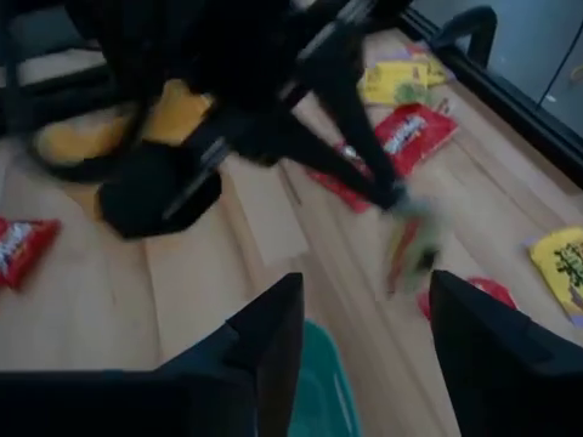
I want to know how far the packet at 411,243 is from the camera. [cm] ~15.9 cm
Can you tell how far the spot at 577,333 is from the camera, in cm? ~26.4 cm
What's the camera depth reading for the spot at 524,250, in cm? ~31.1 cm
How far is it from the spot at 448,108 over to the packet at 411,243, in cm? ~32.4 cm
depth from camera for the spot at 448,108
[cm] ~42.7 cm
